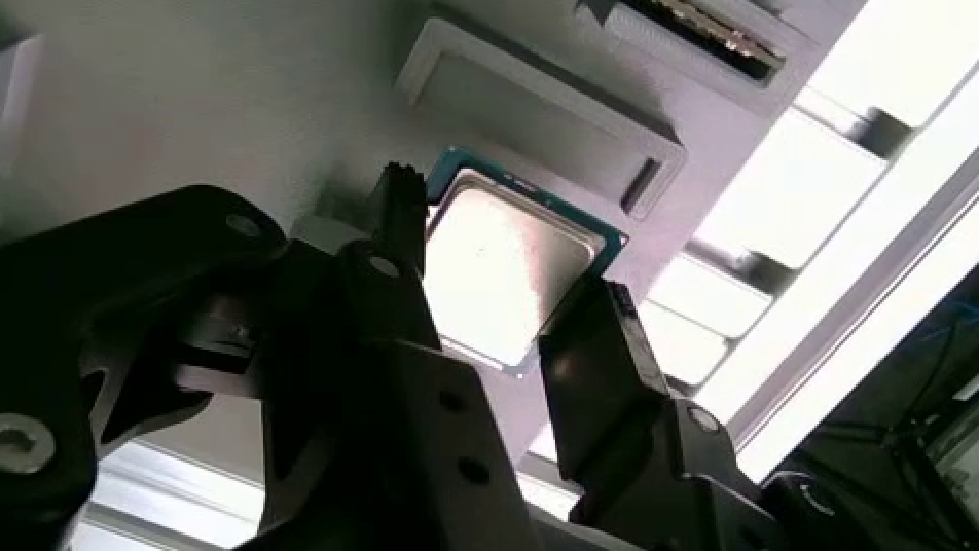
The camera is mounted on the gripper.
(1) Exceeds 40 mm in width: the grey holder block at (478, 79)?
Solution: No.
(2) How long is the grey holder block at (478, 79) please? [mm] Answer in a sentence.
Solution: Judging from the image, the grey holder block at (478, 79) is about 58 mm long.
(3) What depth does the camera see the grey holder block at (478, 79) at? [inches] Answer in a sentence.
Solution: Relative to the camera, the grey holder block at (478, 79) sits at a depth of 6 in.
